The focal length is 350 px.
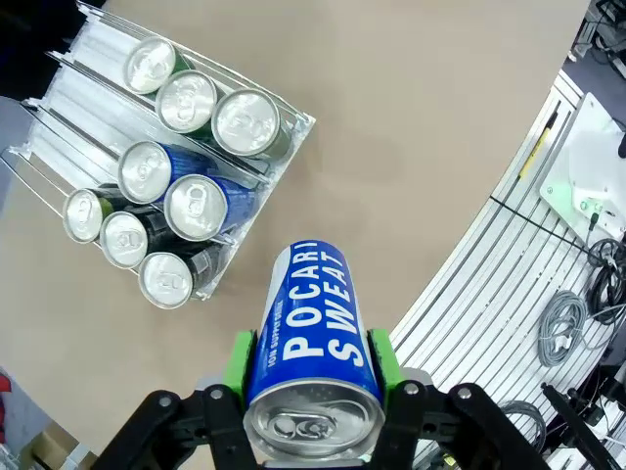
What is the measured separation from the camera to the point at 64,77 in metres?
0.375

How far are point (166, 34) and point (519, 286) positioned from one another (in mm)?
677

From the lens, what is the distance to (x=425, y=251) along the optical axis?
40.7 cm

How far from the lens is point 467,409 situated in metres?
0.089

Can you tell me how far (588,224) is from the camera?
504 mm

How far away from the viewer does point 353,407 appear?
10.1 cm

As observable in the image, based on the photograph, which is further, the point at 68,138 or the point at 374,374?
the point at 68,138

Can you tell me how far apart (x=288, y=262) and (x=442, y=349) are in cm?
48.6

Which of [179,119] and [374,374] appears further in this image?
[179,119]

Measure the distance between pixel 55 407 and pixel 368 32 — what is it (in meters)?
0.778

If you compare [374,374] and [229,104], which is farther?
[229,104]

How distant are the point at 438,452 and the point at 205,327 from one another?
21.02 inches

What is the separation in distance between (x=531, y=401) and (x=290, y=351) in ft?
2.397

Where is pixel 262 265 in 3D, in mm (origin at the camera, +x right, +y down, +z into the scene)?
(-60, 34, 413)

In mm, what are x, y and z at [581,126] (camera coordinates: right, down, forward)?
(490, -202, 488)

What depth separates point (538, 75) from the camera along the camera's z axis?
369 mm

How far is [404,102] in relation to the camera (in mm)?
381

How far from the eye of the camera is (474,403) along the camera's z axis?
91 millimetres

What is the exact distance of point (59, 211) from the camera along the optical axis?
40.7 cm

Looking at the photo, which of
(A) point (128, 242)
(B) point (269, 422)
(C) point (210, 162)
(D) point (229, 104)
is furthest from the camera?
(C) point (210, 162)

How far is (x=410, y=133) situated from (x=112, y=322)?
18.28 inches

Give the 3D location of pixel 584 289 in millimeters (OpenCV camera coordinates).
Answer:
(534, 102, 543)

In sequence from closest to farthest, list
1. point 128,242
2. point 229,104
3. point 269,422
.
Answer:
1. point 269,422
2. point 229,104
3. point 128,242
